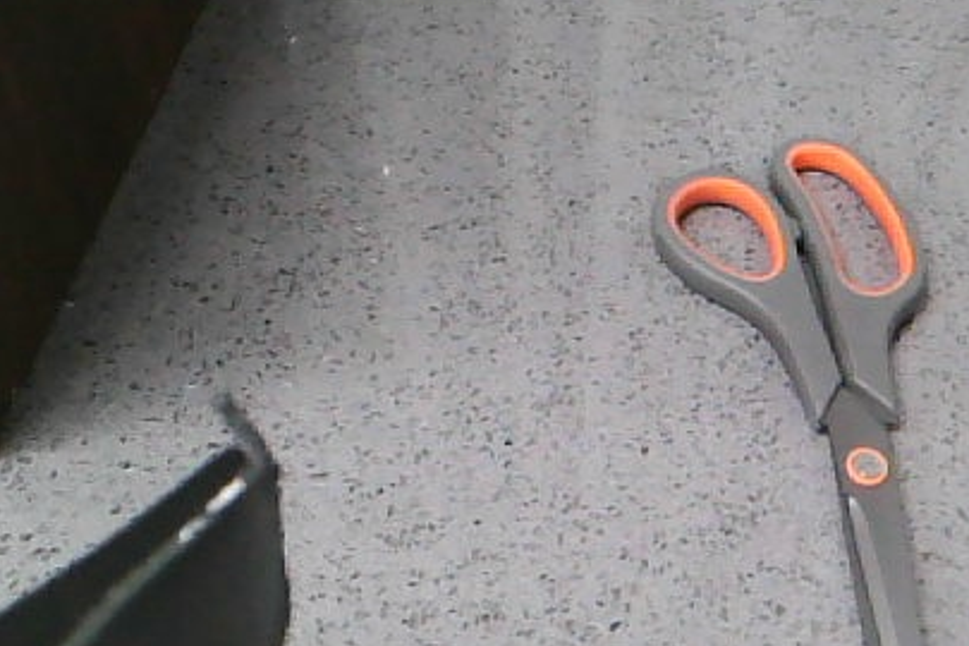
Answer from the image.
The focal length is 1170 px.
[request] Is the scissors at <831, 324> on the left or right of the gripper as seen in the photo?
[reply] Right.
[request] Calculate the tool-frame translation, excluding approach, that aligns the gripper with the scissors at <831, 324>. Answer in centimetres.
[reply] 5.1 cm to the right, 7.5 cm down.
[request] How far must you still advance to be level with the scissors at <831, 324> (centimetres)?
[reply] 19.7 cm.
